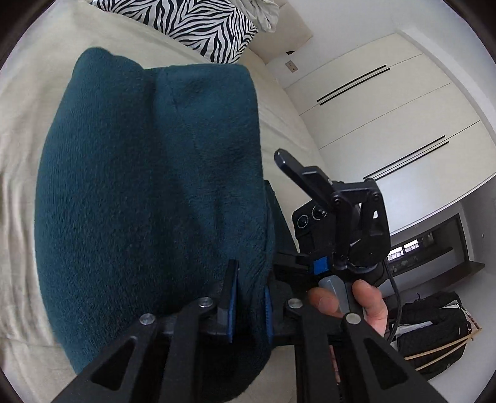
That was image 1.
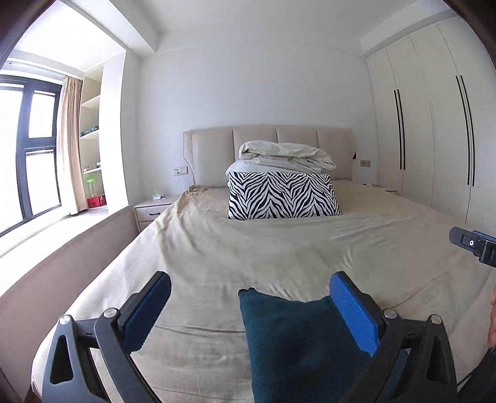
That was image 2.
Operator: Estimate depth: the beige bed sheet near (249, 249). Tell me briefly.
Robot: Maybe 0.59 meters.
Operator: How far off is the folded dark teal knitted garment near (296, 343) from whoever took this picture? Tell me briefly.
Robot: It's about 0.24 meters away.
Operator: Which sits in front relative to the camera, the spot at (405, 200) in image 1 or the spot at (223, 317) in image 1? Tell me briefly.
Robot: The spot at (223, 317) in image 1 is closer to the camera.
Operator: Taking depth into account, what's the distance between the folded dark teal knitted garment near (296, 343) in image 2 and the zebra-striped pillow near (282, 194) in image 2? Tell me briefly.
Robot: They're about 0.74 meters apart.
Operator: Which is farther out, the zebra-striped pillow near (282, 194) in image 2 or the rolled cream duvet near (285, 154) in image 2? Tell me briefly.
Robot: the rolled cream duvet
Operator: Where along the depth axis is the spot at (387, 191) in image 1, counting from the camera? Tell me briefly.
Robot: 1.28 meters.
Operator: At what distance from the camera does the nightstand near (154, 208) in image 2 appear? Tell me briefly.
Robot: Looks like 1.70 meters.
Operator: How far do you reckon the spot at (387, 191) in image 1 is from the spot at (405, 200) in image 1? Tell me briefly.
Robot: They're about 0.18 meters apart.
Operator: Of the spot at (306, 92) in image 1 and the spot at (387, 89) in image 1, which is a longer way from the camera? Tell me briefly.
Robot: The spot at (306, 92) in image 1, it's more distant.
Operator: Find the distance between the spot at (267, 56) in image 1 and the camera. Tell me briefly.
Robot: The camera is 1.41 meters from the spot at (267, 56) in image 1.
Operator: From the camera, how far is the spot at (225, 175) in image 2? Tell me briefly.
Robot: Somewhere near 1.87 meters.
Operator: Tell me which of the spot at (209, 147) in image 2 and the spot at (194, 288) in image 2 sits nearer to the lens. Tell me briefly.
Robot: It looks like the spot at (194, 288) in image 2 is nearer.
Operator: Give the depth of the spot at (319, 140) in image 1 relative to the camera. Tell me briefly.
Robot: Estimated at 1.67 meters.
